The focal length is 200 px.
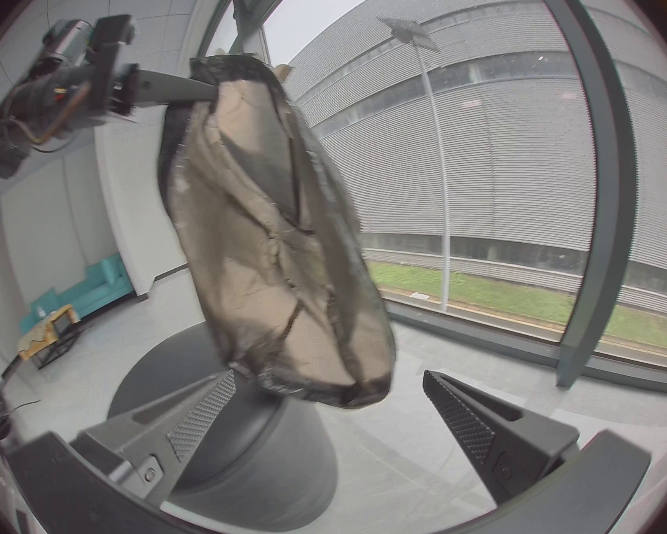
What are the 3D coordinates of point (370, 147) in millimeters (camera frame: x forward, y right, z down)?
(782, 160, -504)

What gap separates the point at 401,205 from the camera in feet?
2.623

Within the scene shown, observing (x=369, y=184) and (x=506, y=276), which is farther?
(x=369, y=184)

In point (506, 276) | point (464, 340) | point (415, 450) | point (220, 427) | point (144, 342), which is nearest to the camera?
point (220, 427)

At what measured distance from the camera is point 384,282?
103.3 centimetres

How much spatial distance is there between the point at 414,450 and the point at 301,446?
0.420 metres

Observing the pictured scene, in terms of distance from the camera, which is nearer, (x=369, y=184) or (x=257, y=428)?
(x=257, y=428)

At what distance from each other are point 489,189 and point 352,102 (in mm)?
656

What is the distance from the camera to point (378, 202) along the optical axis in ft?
2.868

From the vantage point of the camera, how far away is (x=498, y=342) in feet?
2.019

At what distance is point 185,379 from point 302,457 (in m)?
0.193

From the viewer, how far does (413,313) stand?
928 millimetres

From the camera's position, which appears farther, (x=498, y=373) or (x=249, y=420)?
(x=498, y=373)

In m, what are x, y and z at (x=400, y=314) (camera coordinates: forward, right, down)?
(0.943, 0.328, 0.230)

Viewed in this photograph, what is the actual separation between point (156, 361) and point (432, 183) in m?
0.916

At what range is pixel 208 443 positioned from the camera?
5.22 inches

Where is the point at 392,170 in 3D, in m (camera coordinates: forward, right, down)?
(0.761, 0.242, -0.392)

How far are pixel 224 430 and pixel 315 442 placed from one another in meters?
0.169

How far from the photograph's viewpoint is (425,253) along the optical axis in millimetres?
807

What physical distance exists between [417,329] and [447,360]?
22.6 centimetres

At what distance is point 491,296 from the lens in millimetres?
664

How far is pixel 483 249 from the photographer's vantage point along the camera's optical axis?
25.06 inches

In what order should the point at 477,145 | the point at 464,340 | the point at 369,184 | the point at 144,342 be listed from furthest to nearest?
the point at 144,342 > the point at 369,184 > the point at 464,340 > the point at 477,145
